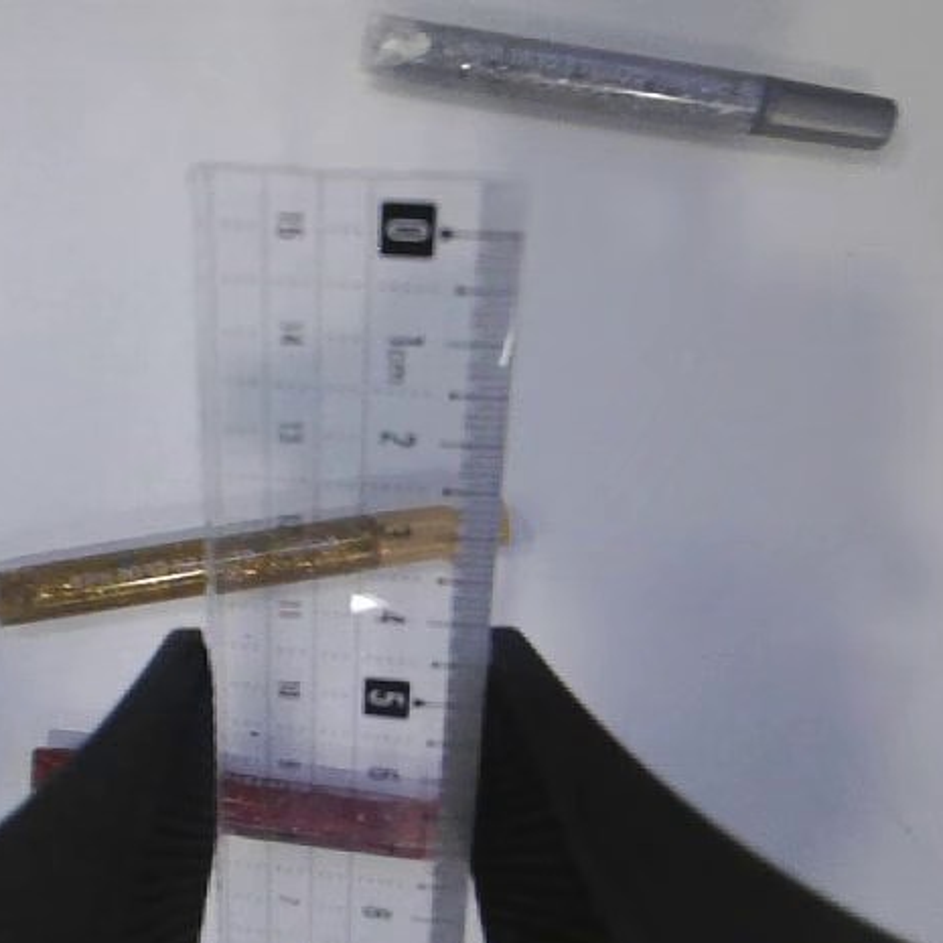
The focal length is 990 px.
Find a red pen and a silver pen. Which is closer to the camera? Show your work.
Red pen: at (307, 806), depth ~ 11.8 cm
Silver pen: at (627, 82), depth ~ 24.5 cm
Depths: 11.8 < 24.5
Closer: red pen
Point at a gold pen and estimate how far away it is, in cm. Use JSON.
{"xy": [242, 560], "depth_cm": 10.9}
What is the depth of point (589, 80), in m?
0.246
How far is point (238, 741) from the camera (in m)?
0.117
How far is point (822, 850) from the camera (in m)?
0.252
